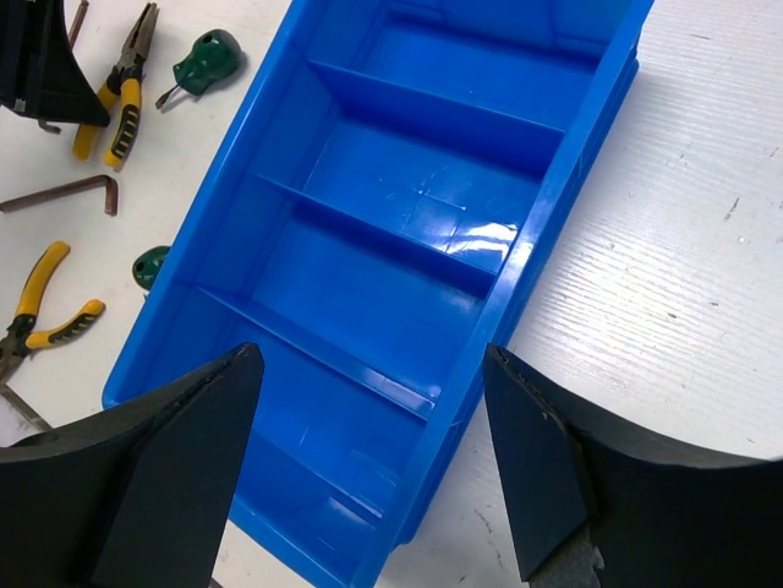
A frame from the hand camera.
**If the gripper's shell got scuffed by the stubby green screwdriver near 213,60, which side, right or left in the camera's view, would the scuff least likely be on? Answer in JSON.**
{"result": "right"}

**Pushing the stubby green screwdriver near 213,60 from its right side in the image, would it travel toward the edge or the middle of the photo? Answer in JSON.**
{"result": "the edge"}

